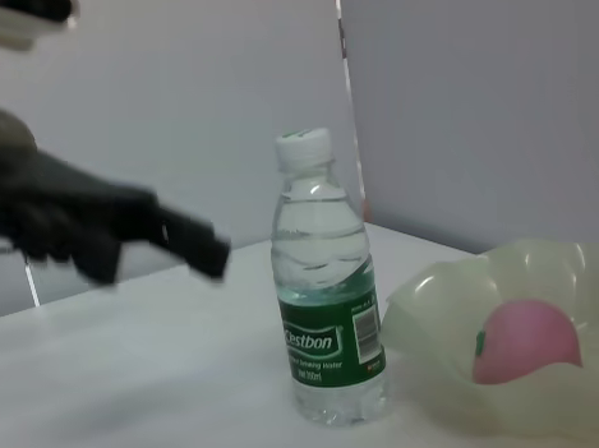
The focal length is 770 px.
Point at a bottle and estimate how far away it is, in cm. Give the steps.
Position in the image: (327, 295)
Edge pixels: (300, 132), (348, 424)
Span in the image = √((348 - 300)² + (424 - 132)²) = 296 px
Actual span ≈ 17.8 cm
Depth = focal length × actual span / span in the image = 770 × 17.8 / 296 = 46.3 cm
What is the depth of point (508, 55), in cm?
63.2
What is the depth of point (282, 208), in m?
0.459
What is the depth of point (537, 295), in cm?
53.3
